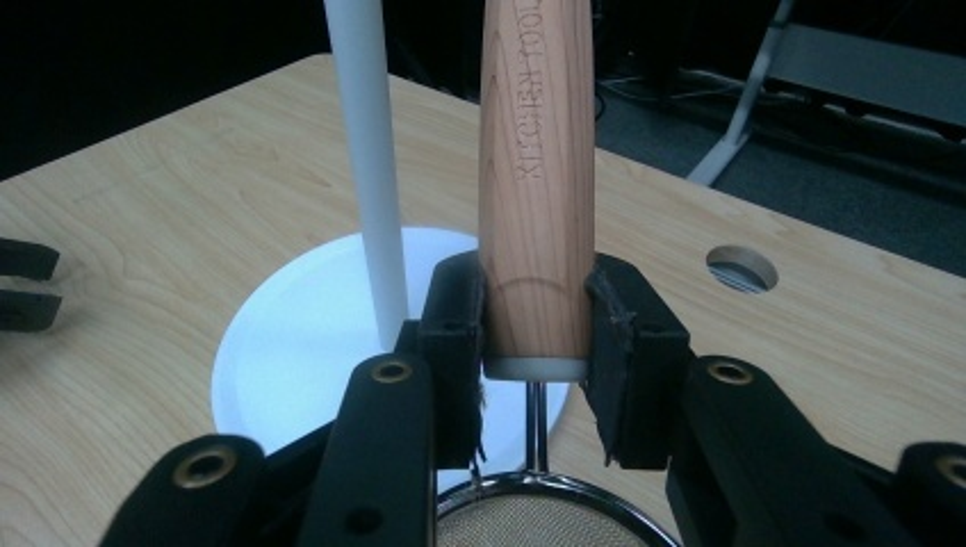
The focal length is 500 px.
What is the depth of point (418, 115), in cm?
51.9
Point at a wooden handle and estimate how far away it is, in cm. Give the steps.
Position in the image: (538, 46)
Opposite edges: (481, 180), (591, 180)
Apparent size = 591 - 481 = 110 px
True size ~ 2.2 cm
Depth = focal length * true size / apparent size = 500 * 2.2 / 110 = 10.0 cm
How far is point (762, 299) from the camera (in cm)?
33.9
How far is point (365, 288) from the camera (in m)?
0.329
